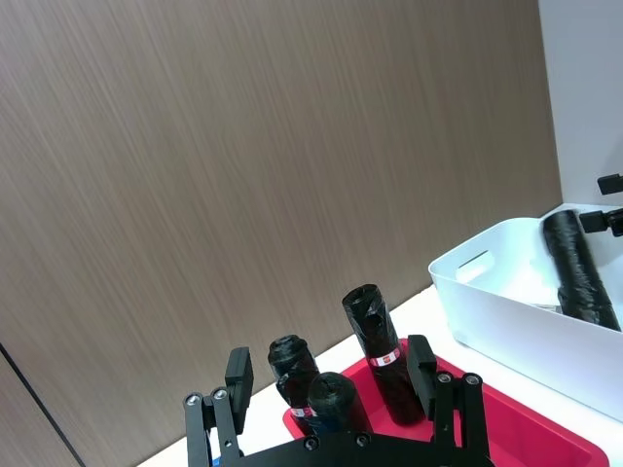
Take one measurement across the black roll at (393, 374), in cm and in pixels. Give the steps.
Physical span ≈ 16.3 cm
Edges: (357, 288), (414, 422)
Span in the image = √((414 - 357)² + (422 - 288)²) = 146 px
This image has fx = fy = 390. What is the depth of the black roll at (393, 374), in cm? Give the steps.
Depth = focal length · physical span / span in the image = 390 · 16.3 / 146 = 43.5 cm
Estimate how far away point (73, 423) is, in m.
0.471
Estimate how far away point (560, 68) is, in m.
0.746
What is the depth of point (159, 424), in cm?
51.9
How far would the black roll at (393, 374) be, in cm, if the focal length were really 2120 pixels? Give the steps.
Depth = focal length · physical span / span in the image = 2120 · 16.3 / 146 = 236.7 cm
